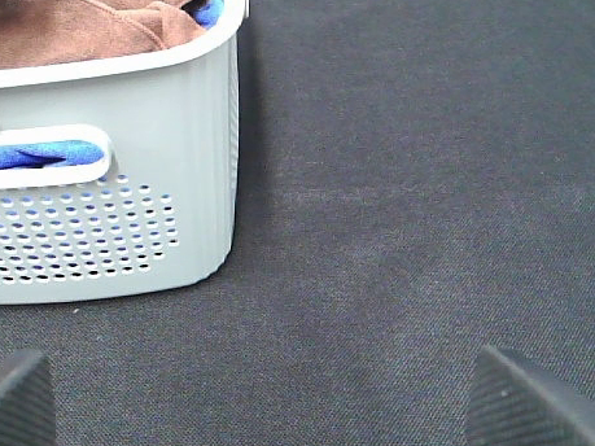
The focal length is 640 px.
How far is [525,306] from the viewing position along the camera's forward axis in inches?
17.00

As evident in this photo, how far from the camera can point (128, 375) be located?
38.8cm

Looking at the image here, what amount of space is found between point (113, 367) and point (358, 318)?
15.9cm

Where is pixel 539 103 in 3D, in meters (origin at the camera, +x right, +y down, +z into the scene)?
(0.208, -0.103, 0.570)

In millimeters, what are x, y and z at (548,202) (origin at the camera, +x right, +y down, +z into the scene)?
(187, -15, 493)

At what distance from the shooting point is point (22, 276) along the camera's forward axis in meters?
0.388

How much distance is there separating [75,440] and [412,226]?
269 mm

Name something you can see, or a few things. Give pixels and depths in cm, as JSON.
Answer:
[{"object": "grey perforated basket", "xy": [148, 204], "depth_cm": 35.0}, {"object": "reddish-brown towel", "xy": [57, 3], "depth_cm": 44.4}]

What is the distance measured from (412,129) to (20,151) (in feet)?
1.064

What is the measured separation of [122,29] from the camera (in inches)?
17.75

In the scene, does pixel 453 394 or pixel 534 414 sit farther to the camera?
pixel 453 394

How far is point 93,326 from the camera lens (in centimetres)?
40.9

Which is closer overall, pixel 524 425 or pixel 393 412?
pixel 524 425

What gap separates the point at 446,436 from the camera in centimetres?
37.1

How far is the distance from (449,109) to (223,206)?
258 mm

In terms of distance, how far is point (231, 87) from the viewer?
35.4 cm

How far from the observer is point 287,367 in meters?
0.396

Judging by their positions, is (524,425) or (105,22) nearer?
(524,425)
